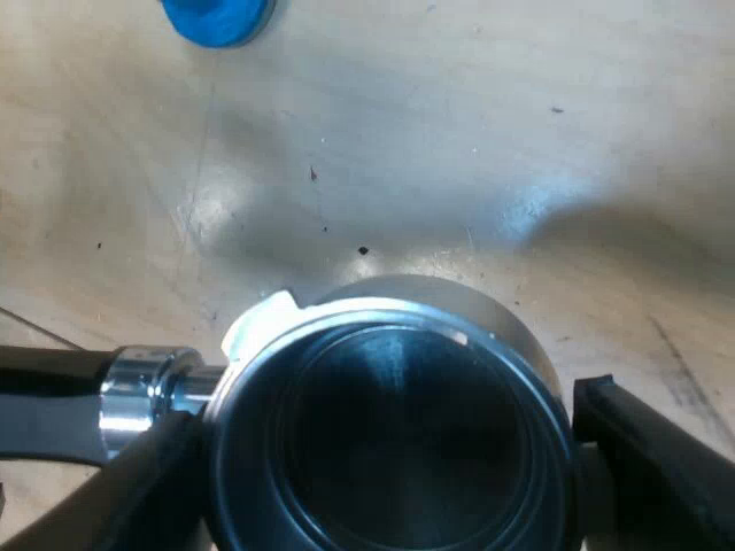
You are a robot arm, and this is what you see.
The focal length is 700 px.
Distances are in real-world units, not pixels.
d(the point at (647,309), the point at (675,139)): 61 mm
larger camera distance the point at (303,193) or the point at (647,309): The point at (303,193)
distance from camera to the point at (551,125): 260 mm
nearest pick (the point at (237,392), the point at (37,208)): The point at (237,392)
camera range to the point at (675,139): 246 mm
Euclidean distance the point at (551,125) to the point at (303,193): 106 mm
